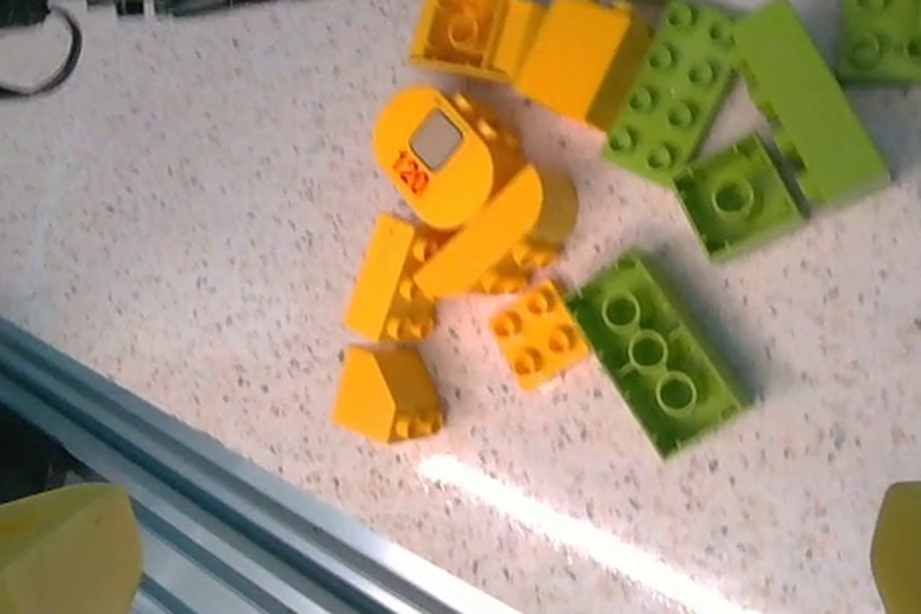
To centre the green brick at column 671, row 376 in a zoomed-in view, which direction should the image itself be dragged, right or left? Left
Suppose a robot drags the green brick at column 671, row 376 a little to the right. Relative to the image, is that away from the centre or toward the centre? Away from the centre
